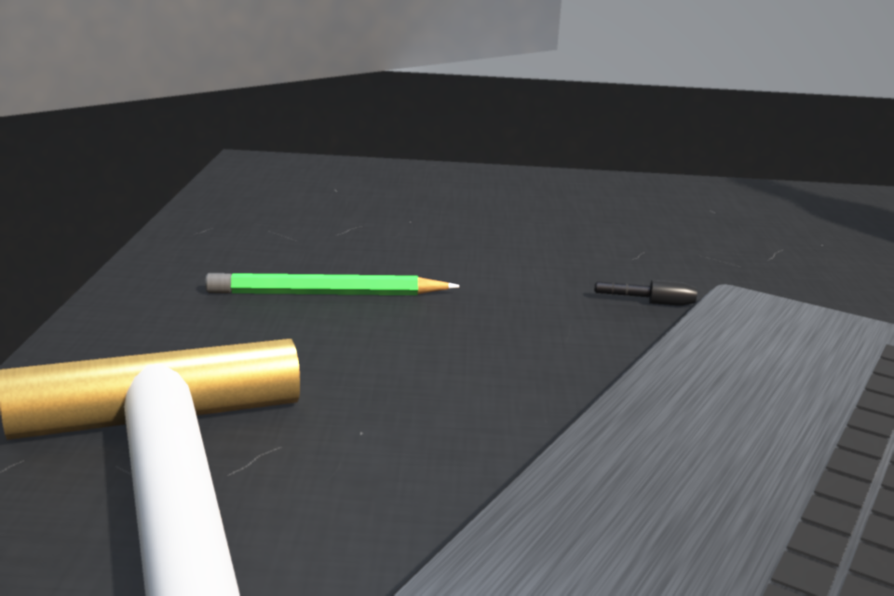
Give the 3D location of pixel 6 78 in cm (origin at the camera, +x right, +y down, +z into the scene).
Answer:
(-166.8, -83.0, 364.5)

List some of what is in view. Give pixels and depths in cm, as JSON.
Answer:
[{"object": "plug", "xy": [654, 292], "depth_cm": 51.3}]

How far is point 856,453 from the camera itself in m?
0.36

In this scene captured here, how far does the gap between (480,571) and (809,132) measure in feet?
13.70

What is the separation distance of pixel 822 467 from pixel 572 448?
9.2cm

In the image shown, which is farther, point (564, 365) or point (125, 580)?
point (564, 365)

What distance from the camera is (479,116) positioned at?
160.38 inches

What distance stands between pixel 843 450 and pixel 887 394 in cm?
6.1

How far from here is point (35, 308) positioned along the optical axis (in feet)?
6.80

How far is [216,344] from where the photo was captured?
1.476ft

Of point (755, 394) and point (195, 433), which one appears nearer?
point (195, 433)

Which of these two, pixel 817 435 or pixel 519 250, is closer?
pixel 817 435

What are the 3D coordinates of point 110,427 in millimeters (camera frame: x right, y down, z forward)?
(-132, 51, 377)

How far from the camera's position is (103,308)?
0.48 m

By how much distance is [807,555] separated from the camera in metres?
0.30

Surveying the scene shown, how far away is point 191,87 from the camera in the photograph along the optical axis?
13.856 ft

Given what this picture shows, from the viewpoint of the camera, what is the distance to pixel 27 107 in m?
3.74

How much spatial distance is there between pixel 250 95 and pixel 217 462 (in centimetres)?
409.2
